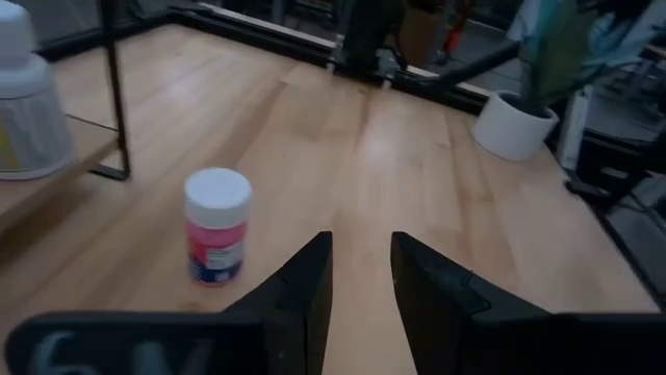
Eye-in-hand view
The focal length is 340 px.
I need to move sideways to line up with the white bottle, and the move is 19 cm to the left.
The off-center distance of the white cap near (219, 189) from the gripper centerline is 8 cm to the left.
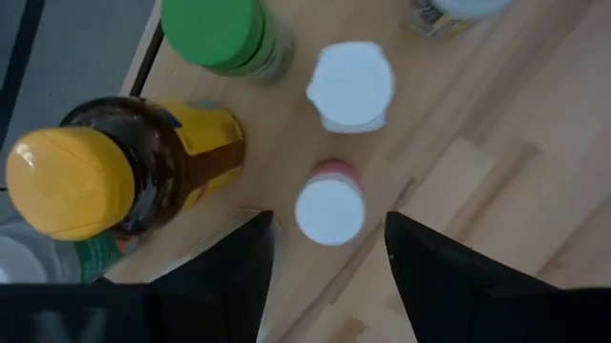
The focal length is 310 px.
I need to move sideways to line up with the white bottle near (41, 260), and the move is 17 cm to the left.
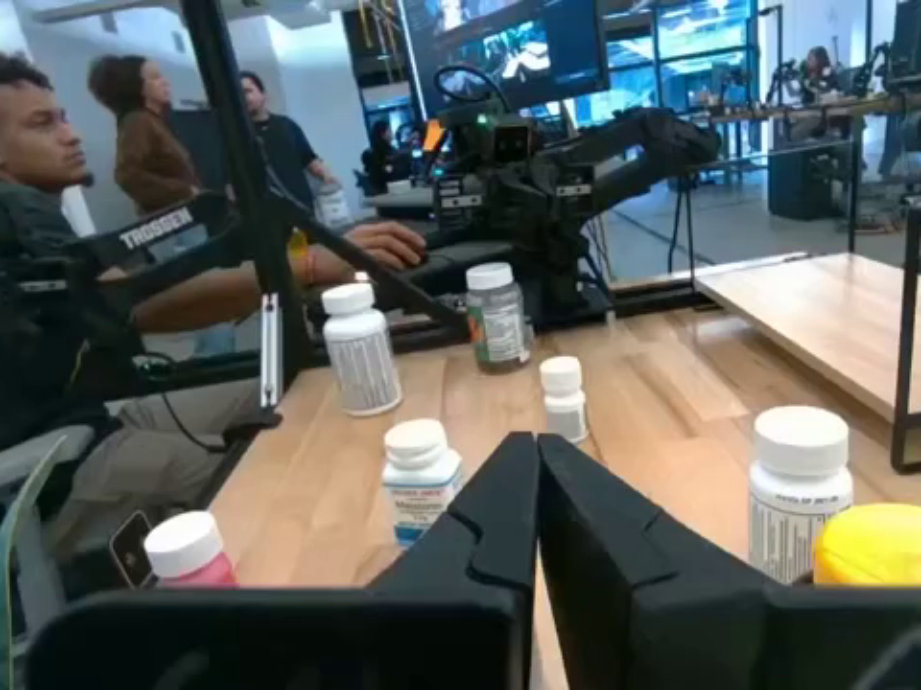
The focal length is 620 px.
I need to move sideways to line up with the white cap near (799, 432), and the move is 15 cm to the right.
